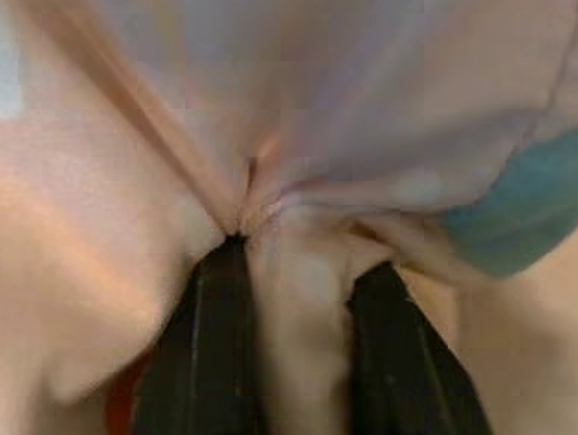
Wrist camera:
the spot at pixel [483, 218] distance from viewpoint = 9.1 centimeters
line length the spot at pixel [406, 175] to the spot at pixel [526, 174] = 1.6 centimeters
range to the spot at pixel [480, 126] = 8.2 centimeters
distance camera to the spot at pixel [365, 265] = 8.2 centimeters
the spot at pixel [406, 175] z distance from camera = 8.5 centimeters
